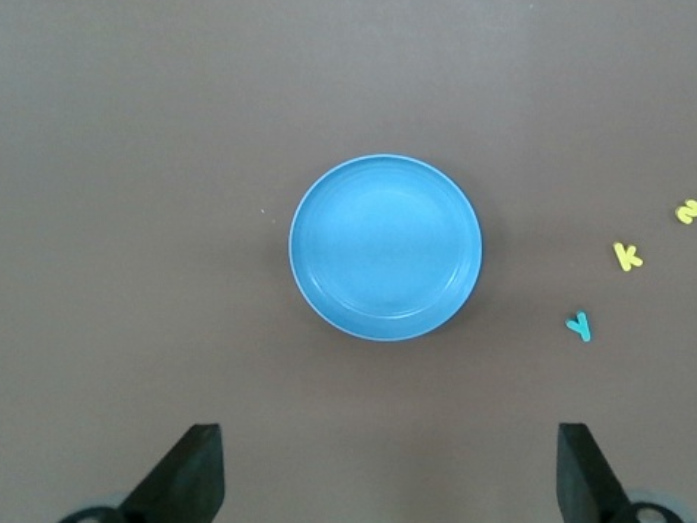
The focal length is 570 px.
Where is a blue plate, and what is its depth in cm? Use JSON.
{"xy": [385, 236], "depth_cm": 60.0}
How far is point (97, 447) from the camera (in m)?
0.653
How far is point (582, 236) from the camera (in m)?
0.608
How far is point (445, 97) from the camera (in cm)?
58.1
